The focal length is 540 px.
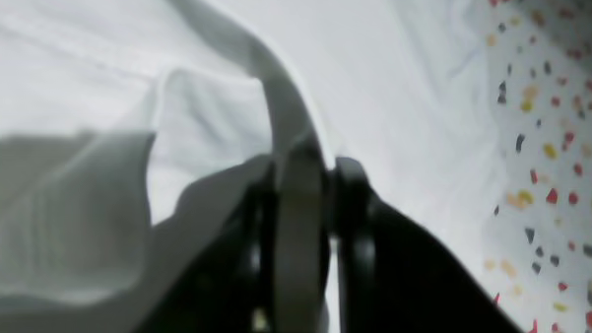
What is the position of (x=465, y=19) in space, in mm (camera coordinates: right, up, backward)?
(101, 87, -325)

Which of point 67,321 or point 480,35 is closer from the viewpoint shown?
point 67,321

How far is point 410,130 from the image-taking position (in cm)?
28.9

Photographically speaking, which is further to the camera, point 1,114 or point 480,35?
point 480,35

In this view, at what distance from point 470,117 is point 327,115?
0.307 feet

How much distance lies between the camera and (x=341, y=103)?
275 mm

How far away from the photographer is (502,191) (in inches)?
12.49

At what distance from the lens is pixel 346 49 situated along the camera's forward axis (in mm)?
286

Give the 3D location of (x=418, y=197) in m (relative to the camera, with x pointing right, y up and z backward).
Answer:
(0.064, -0.016, -0.280)

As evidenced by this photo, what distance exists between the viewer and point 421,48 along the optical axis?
0.305 meters

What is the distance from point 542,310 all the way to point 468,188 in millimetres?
85

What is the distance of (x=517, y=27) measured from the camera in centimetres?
37.7

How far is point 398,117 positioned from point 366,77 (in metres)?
0.027

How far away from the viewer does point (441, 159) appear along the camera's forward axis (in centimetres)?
29.6

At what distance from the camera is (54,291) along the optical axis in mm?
168

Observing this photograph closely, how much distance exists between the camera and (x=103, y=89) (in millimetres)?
198

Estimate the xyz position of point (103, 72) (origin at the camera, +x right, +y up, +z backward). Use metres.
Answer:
(-0.068, 0.033, -0.199)

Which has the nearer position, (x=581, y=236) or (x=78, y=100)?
(x=78, y=100)

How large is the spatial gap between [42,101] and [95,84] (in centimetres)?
1.9

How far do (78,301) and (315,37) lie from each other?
6.83 inches

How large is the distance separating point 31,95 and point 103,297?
72 millimetres
